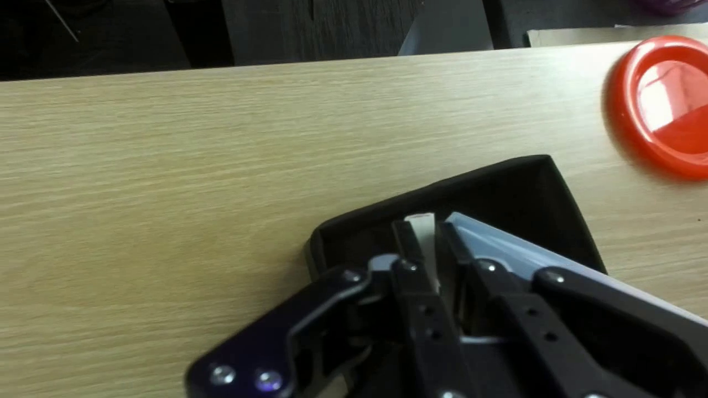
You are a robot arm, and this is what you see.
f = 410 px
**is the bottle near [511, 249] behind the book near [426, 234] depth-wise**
Yes.

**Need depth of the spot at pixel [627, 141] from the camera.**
The distance between the lens and the spot at pixel [627, 141] is 13.8 inches.

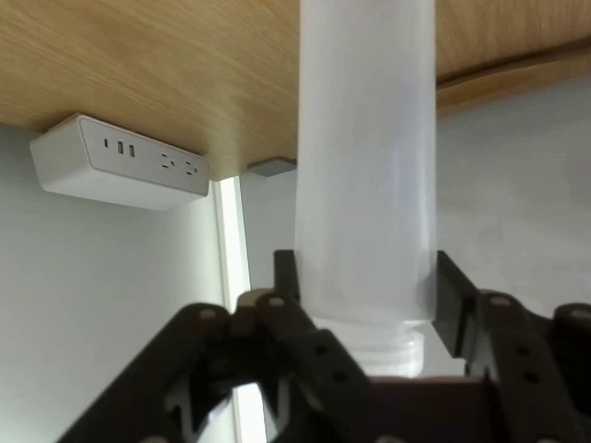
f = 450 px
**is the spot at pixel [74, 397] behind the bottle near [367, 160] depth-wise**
Yes.

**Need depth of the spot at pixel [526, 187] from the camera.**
The distance between the lens and the spot at pixel [526, 187] is 20.7 inches.

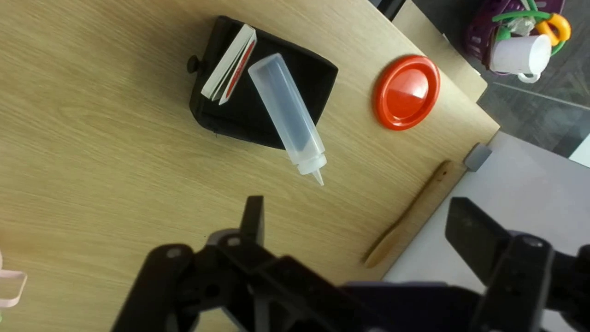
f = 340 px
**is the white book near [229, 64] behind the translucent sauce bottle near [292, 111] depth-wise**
No.

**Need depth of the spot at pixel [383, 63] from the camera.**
The distance between the lens and the spot at pixel [383, 63] is 22.2 inches.

